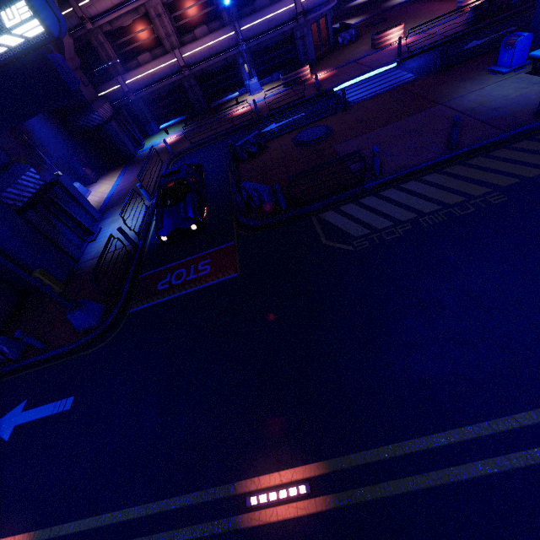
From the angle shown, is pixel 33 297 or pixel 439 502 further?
pixel 33 297

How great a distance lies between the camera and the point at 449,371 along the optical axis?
17.4 feet

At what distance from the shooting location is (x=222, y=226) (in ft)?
37.2

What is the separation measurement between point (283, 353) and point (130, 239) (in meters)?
9.03

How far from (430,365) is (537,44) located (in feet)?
50.6

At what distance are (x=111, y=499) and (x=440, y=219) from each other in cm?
1065

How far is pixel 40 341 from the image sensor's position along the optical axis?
9.20 meters

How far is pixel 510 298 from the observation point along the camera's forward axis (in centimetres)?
583

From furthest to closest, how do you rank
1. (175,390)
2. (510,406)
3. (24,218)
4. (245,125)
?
1. (245,125)
2. (24,218)
3. (175,390)
4. (510,406)

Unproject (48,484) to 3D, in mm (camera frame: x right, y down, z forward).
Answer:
(-5210, 5051, 6352)

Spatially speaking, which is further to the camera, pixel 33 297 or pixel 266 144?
pixel 266 144

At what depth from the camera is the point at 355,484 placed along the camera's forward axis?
4625 millimetres

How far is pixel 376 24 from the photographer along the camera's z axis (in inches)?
1019

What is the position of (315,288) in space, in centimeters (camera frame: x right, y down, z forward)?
(128, 54, 766)

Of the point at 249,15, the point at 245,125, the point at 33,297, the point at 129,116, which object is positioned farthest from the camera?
the point at 129,116

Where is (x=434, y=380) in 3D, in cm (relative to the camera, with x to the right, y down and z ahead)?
(321, 216, 526)

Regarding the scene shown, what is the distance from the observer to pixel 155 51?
2150 centimetres

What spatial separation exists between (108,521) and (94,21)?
28.4m

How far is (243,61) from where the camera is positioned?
886 inches

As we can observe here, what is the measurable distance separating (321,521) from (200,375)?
3.95 m

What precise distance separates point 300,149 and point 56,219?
12.1 metres

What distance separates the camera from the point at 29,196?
40.4 ft

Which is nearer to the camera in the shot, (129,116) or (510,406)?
(510,406)
